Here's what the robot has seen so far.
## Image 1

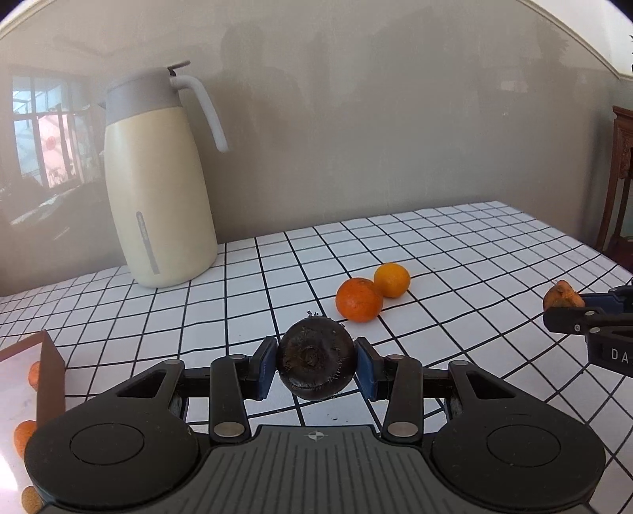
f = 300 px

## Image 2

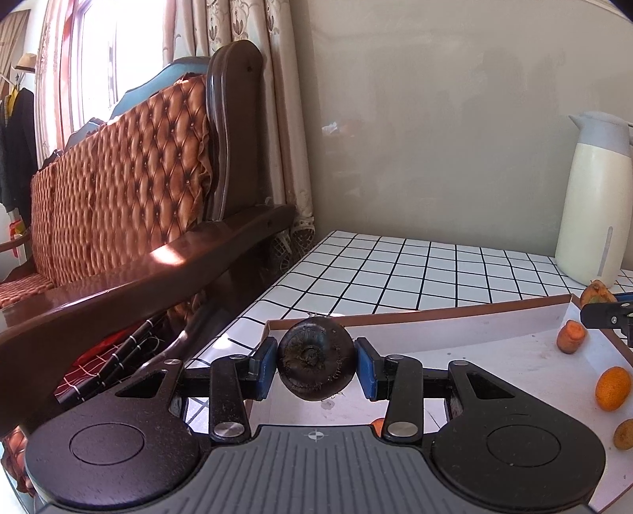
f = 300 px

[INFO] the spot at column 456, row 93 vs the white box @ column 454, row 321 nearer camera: the white box @ column 454, row 321
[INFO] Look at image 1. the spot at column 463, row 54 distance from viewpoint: 40.6 centimetres
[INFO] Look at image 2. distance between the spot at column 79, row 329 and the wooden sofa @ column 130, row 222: 42.2 centimetres
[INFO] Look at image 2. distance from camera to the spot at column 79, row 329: 20.1 centimetres
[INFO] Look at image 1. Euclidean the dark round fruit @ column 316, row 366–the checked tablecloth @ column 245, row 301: 19.6 centimetres
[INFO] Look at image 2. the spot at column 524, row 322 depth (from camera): 24.8 centimetres
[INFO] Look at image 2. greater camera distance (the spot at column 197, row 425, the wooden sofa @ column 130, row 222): the wooden sofa @ column 130, row 222
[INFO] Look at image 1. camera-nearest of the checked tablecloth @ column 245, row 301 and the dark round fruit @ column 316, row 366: the dark round fruit
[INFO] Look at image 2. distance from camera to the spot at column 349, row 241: 53.6 centimetres
